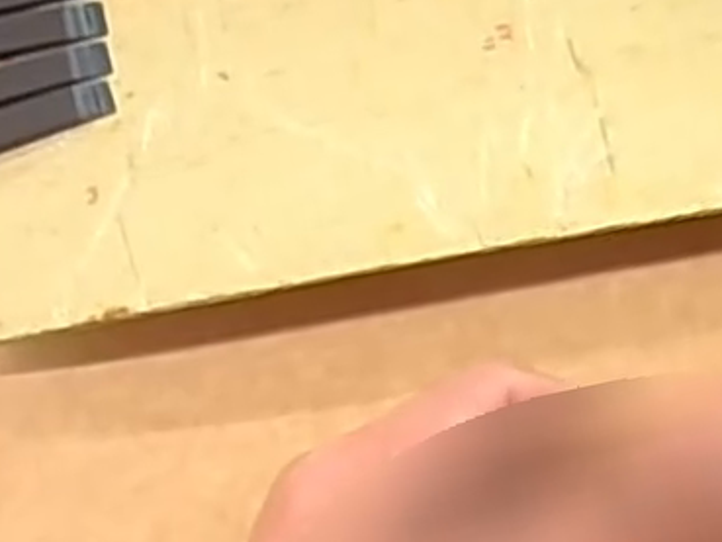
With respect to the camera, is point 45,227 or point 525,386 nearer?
point 525,386

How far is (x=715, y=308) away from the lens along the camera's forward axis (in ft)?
1.031

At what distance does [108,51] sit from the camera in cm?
31.9

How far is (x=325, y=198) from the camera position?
0.996 feet

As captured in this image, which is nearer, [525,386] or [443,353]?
[525,386]

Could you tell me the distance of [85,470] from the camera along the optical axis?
317 millimetres

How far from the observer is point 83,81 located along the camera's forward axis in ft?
1.039

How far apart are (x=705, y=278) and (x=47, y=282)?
0.167 meters

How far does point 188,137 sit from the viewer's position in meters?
0.312

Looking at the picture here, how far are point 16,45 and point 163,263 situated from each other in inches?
2.80

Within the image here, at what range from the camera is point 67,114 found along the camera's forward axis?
12.41 inches

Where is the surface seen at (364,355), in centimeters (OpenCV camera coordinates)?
(0.1, 2.2, 32.0)

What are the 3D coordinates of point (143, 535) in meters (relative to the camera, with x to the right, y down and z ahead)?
(-0.055, 0.067, 0.312)

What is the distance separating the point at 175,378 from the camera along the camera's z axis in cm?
32.2

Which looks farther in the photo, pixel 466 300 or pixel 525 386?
pixel 466 300

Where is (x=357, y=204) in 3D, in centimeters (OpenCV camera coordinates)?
(-0.1, -1.6, 30.2)

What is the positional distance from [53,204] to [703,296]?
0.549ft

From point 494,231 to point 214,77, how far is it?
82 millimetres

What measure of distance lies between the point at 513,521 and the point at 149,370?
0.382ft

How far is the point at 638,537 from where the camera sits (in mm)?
254

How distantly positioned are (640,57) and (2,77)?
0.533 feet
